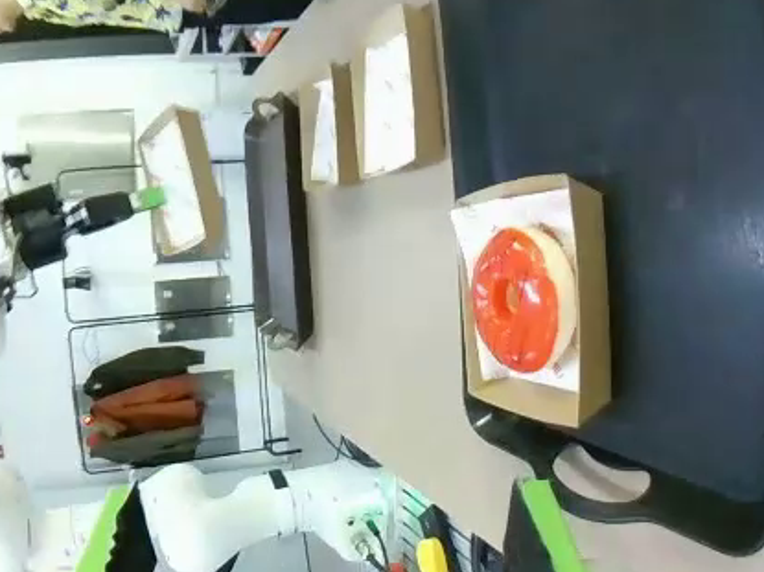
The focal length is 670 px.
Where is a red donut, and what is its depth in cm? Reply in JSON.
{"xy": [521, 284], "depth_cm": 40.0}
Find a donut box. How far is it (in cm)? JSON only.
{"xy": [542, 219], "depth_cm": 38.3}
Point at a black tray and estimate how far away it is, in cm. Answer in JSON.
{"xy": [612, 50], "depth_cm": 33.8}
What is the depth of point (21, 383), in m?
4.194
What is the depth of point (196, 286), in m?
4.438
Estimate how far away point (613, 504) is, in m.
0.342
